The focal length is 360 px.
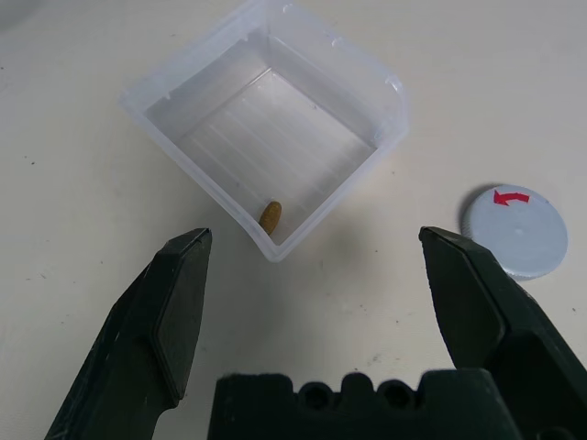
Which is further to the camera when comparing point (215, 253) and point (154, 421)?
point (215, 253)

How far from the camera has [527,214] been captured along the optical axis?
0.614 ft

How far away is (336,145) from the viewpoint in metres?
0.21

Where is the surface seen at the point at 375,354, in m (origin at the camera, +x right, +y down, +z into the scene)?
(0.041, 0.063, 0.167)

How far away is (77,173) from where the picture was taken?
0.672 ft

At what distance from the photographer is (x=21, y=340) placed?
0.17m

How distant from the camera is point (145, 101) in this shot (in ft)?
0.59

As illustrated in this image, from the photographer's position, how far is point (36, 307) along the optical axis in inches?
6.93

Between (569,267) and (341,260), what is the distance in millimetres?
116

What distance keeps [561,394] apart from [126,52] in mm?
276

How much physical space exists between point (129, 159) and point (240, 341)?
12.2 cm

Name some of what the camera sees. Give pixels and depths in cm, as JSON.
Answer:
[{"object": "box", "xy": [273, 137], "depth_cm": 21.3}]

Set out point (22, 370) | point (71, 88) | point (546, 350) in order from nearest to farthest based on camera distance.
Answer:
point (546, 350) → point (22, 370) → point (71, 88)

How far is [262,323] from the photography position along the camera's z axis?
173 mm

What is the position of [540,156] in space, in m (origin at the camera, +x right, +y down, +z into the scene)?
(0.145, -0.036, 0.205)

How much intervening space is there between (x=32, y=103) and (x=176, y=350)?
0.715 ft

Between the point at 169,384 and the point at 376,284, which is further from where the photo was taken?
the point at 376,284

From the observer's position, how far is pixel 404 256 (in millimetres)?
185
